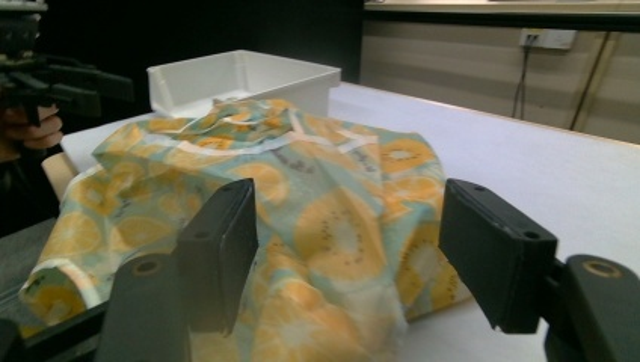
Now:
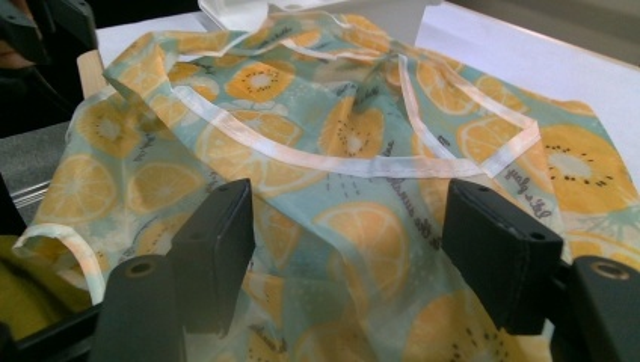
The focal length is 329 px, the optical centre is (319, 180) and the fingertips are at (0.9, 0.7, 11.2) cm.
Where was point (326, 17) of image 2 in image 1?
[254, 103]
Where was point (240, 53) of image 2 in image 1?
[195, 133]
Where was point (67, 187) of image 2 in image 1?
[63, 234]
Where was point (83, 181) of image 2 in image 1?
[76, 229]
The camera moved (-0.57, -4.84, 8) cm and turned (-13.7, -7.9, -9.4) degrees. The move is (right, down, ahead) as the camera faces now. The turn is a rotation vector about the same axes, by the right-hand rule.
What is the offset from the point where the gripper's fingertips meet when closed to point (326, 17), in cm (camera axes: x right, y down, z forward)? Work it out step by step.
Match in image 1: (254, 103)
Lens distortion: small
Without the rotation = (254, 103) rotated by (13.7, 7.9, 9.4) degrees = (318, 9)
Shift in x = 318 - 326 = -8 px, too small to triangulate
Estimated depth ~ 24.2 cm
Right of the camera = (x - centre x) * depth / focal length = (326 - 319) * 24.2 / 329 = 0.5 cm
Down from the camera = (y - centre y) * depth / focal length = (17 - 180) * 24.2 / 329 = -12.0 cm
Offset = (right, down, depth) - fingertips = (0.5, -12.0, 24.2) - (0.9, 0.7, 11.2) = (-0.4, -12.7, 13.0) cm
If I closed now, would that point be between the fingertips? no
